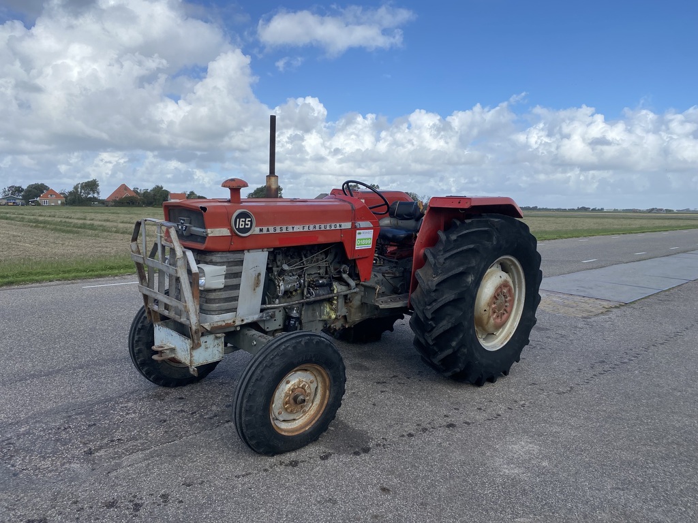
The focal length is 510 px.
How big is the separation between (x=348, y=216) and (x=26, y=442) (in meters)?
2.48

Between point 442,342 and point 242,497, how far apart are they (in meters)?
1.86

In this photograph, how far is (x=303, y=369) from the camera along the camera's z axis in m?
3.08

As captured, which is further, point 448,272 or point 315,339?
point 448,272

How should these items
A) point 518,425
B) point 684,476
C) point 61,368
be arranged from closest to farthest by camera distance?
point 684,476
point 518,425
point 61,368

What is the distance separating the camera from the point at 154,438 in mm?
3115

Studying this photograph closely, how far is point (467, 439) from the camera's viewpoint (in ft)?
10.6

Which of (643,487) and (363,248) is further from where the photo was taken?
(363,248)

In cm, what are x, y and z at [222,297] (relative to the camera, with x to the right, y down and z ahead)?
(-78, 22, 317)

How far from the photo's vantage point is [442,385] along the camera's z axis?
4.14m

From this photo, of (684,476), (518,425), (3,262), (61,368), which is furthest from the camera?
(3,262)

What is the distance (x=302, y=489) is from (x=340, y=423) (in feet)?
2.60

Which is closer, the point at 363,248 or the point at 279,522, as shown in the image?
the point at 279,522

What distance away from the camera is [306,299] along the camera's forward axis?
3.62 meters

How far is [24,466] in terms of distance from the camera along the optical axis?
9.16ft

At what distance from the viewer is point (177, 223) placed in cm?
333

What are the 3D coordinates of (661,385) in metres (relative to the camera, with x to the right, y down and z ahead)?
(2.59, 1.03, 4.26)

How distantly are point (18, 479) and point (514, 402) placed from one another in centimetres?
318

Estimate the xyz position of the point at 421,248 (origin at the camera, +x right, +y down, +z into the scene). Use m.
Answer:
(0.59, -0.10, 4.21)

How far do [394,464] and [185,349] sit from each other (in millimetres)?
1451

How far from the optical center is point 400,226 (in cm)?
486

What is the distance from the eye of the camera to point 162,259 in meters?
3.21

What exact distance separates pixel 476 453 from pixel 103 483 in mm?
2056
